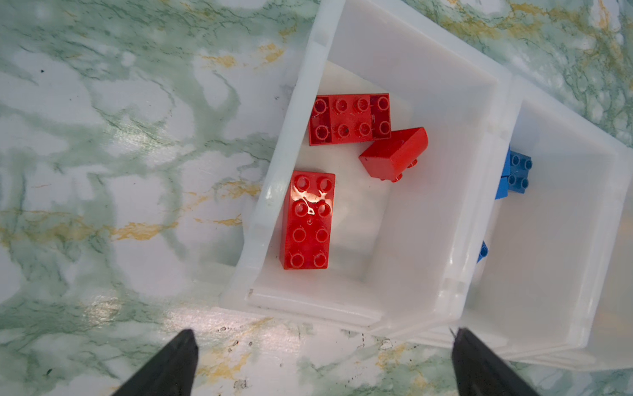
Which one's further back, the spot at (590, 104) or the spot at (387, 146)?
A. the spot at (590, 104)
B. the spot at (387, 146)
A. the spot at (590, 104)

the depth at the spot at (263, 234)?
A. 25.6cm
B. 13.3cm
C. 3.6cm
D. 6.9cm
B. 13.3cm

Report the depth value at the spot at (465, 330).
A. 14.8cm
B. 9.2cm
B. 9.2cm

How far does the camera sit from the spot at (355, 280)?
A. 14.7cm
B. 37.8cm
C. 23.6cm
C. 23.6cm

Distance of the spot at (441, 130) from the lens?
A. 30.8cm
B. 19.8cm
B. 19.8cm

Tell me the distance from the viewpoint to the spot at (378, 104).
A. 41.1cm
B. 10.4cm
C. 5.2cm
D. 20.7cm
D. 20.7cm

